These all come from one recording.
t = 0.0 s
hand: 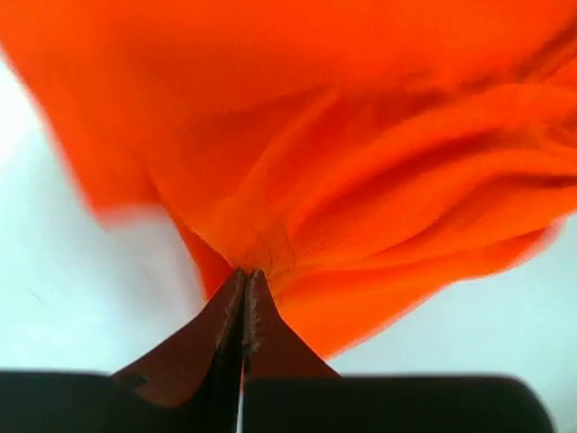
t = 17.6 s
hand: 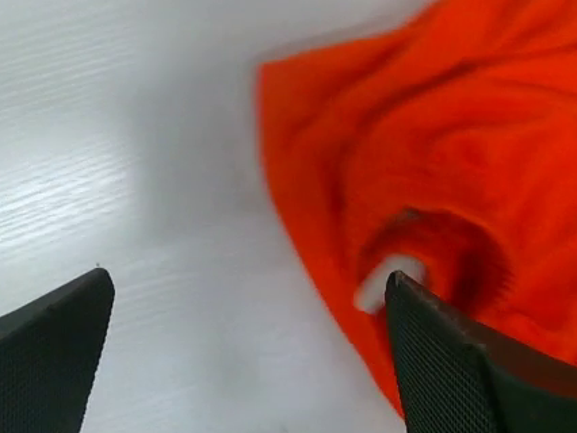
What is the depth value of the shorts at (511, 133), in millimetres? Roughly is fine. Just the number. 295
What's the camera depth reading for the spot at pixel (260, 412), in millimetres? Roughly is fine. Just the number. 331
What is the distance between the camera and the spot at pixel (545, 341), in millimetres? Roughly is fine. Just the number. 328
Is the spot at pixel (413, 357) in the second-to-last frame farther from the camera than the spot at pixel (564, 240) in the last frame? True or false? True.
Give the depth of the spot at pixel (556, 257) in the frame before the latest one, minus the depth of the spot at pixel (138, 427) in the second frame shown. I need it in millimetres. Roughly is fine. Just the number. 110
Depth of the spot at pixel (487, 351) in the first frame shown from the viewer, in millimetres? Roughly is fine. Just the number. 433
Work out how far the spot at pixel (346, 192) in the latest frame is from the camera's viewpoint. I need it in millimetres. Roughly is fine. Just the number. 287
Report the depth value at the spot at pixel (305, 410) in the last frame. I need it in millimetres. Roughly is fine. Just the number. 337
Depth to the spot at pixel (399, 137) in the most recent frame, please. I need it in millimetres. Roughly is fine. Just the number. 285
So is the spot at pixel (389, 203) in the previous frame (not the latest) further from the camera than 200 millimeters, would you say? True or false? True.
